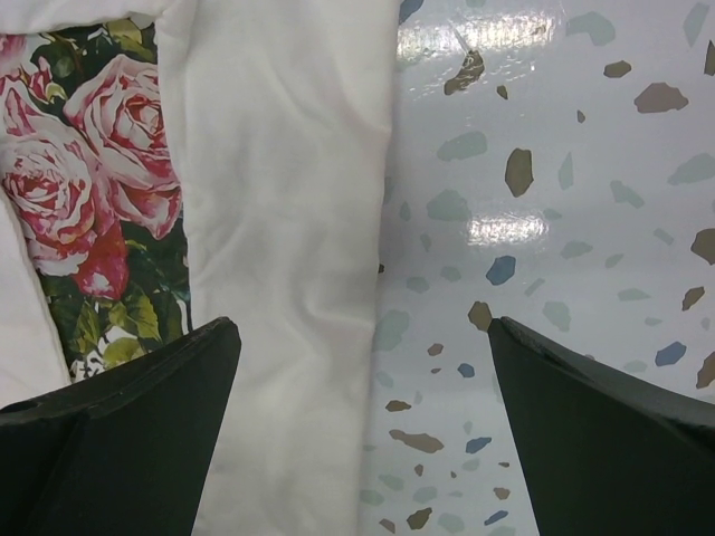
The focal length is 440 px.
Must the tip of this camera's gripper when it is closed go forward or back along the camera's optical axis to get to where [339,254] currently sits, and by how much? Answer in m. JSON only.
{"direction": "forward", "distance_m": 0.057}

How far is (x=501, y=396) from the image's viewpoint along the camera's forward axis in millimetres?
232

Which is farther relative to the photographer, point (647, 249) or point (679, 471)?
point (647, 249)

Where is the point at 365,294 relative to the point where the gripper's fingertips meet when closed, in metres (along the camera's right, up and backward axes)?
(0.001, 0.009, -0.064)

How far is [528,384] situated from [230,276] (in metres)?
0.15

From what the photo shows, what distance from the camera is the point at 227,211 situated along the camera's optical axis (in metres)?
0.20

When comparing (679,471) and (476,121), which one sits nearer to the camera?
(679,471)

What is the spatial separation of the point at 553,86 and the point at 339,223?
10.6cm

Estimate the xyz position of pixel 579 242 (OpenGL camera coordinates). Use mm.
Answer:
(98, 15, -201)

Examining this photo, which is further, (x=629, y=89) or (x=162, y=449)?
(x=629, y=89)

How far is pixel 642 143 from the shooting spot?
184mm

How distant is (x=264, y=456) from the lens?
252 mm

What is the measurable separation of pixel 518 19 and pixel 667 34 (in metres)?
0.06

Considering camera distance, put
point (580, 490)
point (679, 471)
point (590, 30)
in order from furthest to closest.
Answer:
point (590, 30) > point (580, 490) > point (679, 471)

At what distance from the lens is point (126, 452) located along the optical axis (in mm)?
82

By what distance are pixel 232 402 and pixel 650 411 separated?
0.21 m

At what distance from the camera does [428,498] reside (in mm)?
260

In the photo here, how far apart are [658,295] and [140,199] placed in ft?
0.81

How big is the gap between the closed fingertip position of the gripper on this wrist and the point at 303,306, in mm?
74

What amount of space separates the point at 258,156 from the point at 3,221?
122mm

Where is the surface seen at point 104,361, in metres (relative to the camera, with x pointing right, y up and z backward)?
(-0.139, -0.046, -0.231)

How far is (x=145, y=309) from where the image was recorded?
0.22 meters

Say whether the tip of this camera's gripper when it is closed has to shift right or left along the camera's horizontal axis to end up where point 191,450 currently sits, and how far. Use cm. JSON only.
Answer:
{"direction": "left", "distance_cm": 4.3}

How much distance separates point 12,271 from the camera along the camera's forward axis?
21.0cm

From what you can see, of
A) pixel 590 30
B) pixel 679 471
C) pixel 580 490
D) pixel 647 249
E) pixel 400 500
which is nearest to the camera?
pixel 679 471

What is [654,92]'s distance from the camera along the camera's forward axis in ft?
0.58

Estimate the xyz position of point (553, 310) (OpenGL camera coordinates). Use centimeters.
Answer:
(9.1, -1.8, -21.3)
